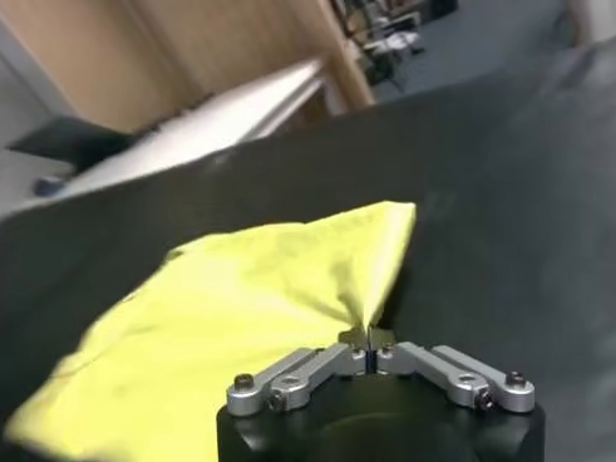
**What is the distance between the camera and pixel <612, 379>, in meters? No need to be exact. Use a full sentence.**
The distance between the lens and pixel <612, 379> is 0.17m.

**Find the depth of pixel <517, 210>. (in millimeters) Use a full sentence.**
From where the picture was taken, pixel <517, 210> is about 284mm away.

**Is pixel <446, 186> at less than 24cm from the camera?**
no

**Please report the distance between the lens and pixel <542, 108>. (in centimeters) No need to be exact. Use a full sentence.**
In camera coordinates, pixel <542, 108> has a depth of 39cm.

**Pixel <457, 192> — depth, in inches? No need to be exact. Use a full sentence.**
The distance between the lens and pixel <457, 192> is 13in.

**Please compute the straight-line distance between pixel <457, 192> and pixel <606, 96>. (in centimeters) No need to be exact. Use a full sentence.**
Going straight from pixel <457, 192> to pixel <606, 96> covers 19cm.

